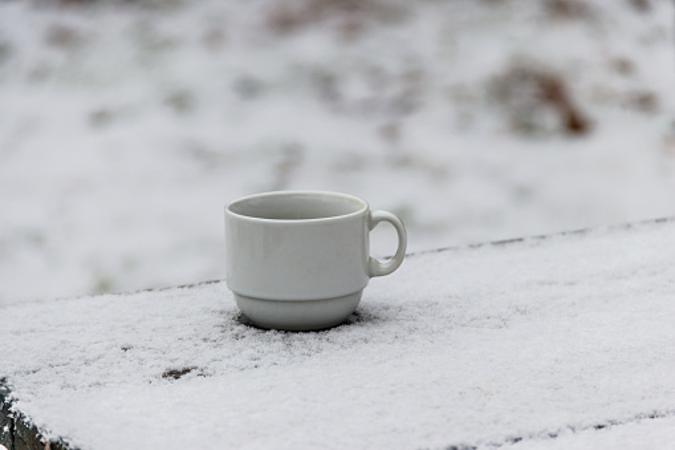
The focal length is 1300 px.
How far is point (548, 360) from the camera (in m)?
0.69
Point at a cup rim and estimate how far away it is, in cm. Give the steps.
Pixel: (297, 193)
Endpoints: (226, 207), (369, 206)
Size in the image = √((369 - 226)² + (207 - 206)²) = 143 px
Actual size ≈ 8.3 cm
Distance = focal length · actual size / size in the image = 1300 · 8.3 / 143 = 75.5 cm
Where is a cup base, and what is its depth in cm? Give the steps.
Pixel: (299, 312)
Endpoints: (243, 312), (356, 308)
Size in the image = √((356 - 243)² + (312 - 308)²) = 113 px
Actual size ≈ 6.3 cm
Distance = focal length · actual size / size in the image = 1300 · 6.3 / 113 = 72.5 cm
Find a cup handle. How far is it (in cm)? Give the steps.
Pixel: (401, 243)
Endpoints: (386, 274), (389, 213)
Size in the image = √((389 - 386)² + (274 - 213)²) = 61 px
Actual size ≈ 3.5 cm
Distance = focal length · actual size / size in the image = 1300 · 3.5 / 61 = 74.6 cm
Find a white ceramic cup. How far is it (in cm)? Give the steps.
Pixel: (303, 256)
Endpoints: (227, 267), (406, 242)
Size in the image = √((406 - 227)² + (267 - 242)²) = 181 px
Actual size ≈ 10.1 cm
Distance = focal length · actual size / size in the image = 1300 · 10.1 / 181 = 72.5 cm
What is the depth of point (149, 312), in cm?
77.5
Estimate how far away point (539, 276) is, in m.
0.83
